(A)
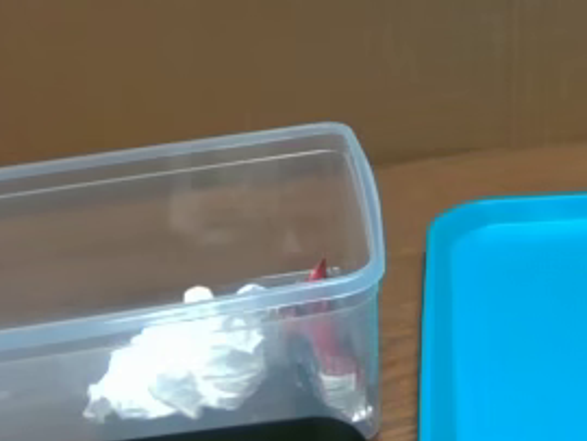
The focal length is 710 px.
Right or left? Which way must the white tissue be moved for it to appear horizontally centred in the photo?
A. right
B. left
A.
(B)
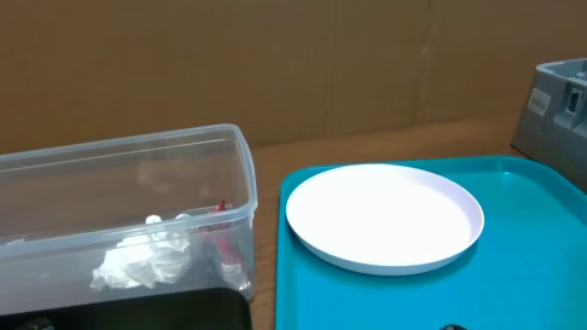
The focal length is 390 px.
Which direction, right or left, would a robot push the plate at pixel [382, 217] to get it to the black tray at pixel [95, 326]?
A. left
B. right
A.
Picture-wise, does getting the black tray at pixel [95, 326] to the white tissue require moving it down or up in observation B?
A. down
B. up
B.
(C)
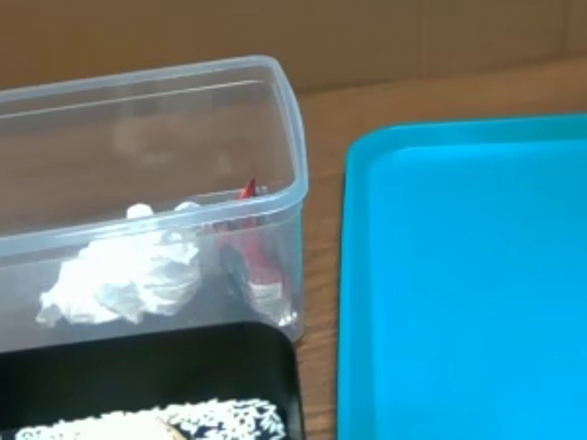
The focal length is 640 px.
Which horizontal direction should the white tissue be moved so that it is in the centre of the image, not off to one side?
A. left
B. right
B.
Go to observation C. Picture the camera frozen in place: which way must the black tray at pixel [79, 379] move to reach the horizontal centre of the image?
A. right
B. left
A.
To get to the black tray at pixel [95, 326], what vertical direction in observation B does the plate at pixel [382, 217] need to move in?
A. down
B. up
A.
